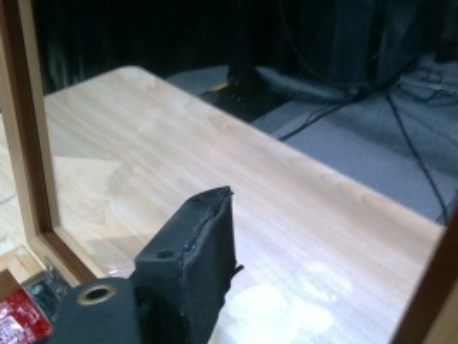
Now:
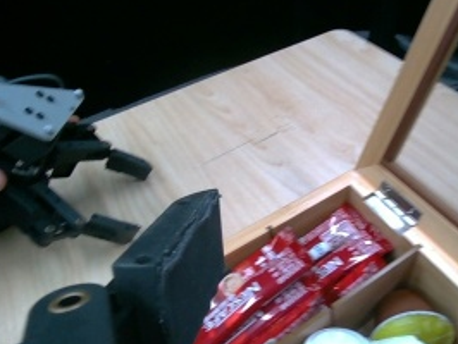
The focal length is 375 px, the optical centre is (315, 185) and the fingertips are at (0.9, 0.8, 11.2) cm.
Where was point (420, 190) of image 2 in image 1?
[75, 263]
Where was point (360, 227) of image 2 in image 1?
[30, 324]
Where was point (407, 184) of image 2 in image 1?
[64, 258]
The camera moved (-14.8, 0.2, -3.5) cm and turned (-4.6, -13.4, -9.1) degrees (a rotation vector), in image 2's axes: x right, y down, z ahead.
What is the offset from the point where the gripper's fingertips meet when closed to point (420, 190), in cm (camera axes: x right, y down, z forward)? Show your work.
Match in image 1: (75, 263)
Lens distortion: small
Without the rotation = (75, 263) rotated by (4.6, 13.4, 9.1) degrees = (180, 198)
Parallax in x = 180 − 420 = -240 px
Pixels from centre = 180 − 315 = -135 px
Depth = (focal length × move right − pixels from centre × move ahead) / parallax = (375 × (-14.8) − (-135) × (-3.5)) / (-240) = (-5550 − 472.5) / (-240) = -6022.5 / (-240) = 25.1 cm
Right of the camera = (x − centre x) × depth / focal length = (420 − 315) × 25.1 / 375 = 7.0 cm
Down from the camera = (y − centre y) × depth / focal length = (190 − 185) × 25.1 / 375 = 0.3 cm
From the fingertips = (right, down, depth) − fingertips = (7.0, 0.3, 25.1) − (0.9, 0.8, 11.2) = (6.1, -0.5, 13.9) cm
Between the fingers? no
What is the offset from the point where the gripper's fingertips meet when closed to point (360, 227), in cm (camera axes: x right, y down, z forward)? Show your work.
Match in image 1: (30, 324)
Lens distortion: small
Without the rotation = (30, 324) rotated by (4.6, 13.4, 9.1) degrees = (140, 242)
Parallax in x = 140 − 360 = -220 px
Pixels from centre = 140 − 315 = -175 px
Depth = (focal length × move right − pixels from centre × move ahead) / parallax = (375 × (-14.8) − (-175) × (-3.5)) / (-220) = (-5550 − 612.5) / (-220) = -6162.5 / (-220) = 28.0 cm
Right of the camera = (x − centre x) × depth / focal length = (360 − 315) × 28.0 / 375 = 3.4 cm
Down from the camera = (y − centre y) × depth / focal length = (227 − 185) × 28.0 / 375 = 3.1 cm
From the fingertips = (right, down, depth) − fingertips = (3.4, 3.1, 28.0) − (0.9, 0.8, 11.2) = (2.5, 2.3, 16.8) cm
Between the fingers? no
